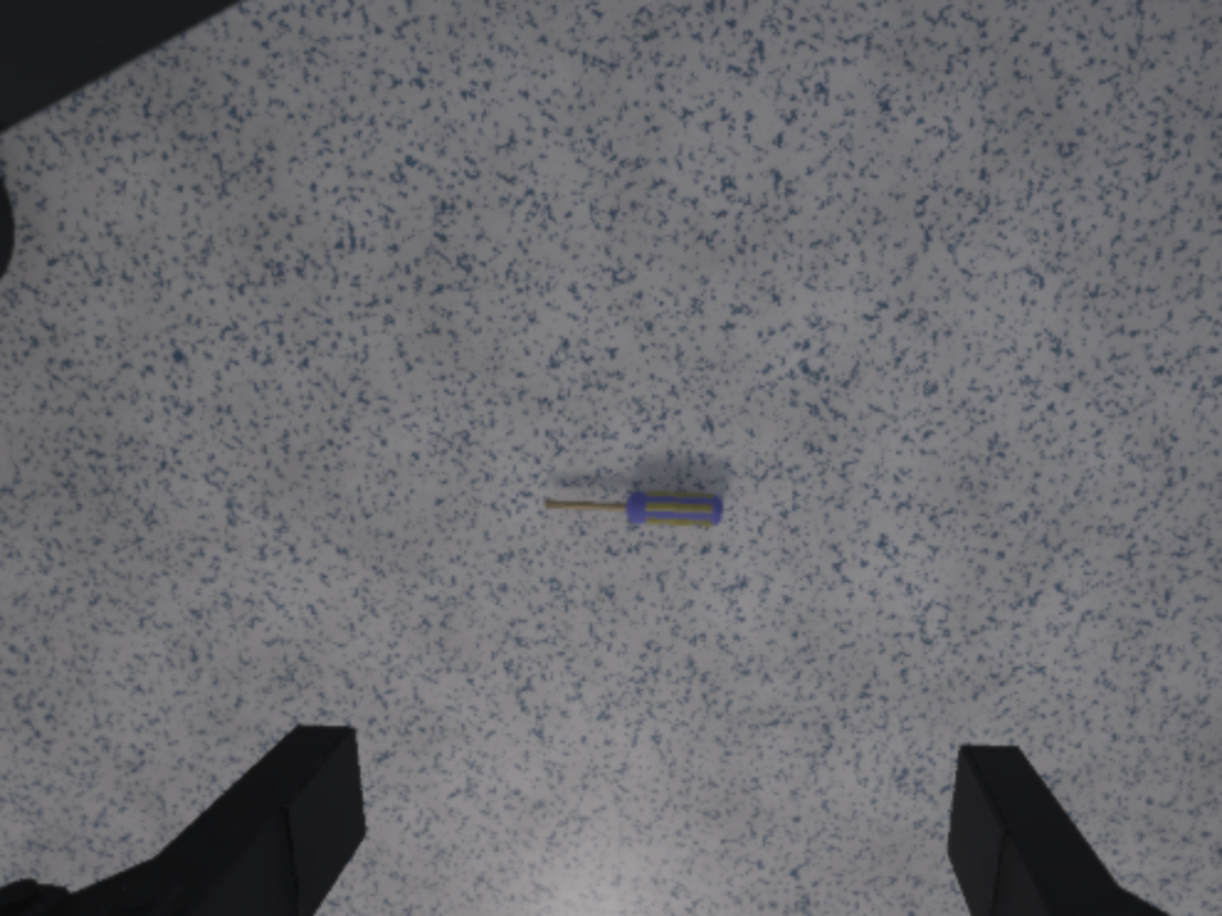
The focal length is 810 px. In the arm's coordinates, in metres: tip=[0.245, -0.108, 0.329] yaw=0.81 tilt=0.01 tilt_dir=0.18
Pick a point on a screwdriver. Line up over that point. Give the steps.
Screwdriver: at (660, 507)
Spot straight below the gripper: (697, 456)
Offset right in the picture ≈ -0.017 m
Offset up in the picture ≈ -0.022 m
Picture right, in the arm's axes = (cos(yaw), sin(yaw)) = (cos(0.81), sin(0.81)) = (0.689, 0.724)
Picture up, in the arm's axes = (-sin(yaw), cos(yaw)) = (-0.724, 0.689)
Move = offset right × picture right + offset up × picture up = -0.017 × (0.689, 0.724) + (-0.022) × (-0.724, 0.689) = (0.004, -0.027) m
New position = tip + move = (0.245, -0.108) + (0.004, -0.027) = (0.249, -0.135) m
Distance to move = √(0.004² + (-0.027)²) = 0.027 m
Lined up before moving (within 0.02 m)? 0.027 ≥ 0.02, so no
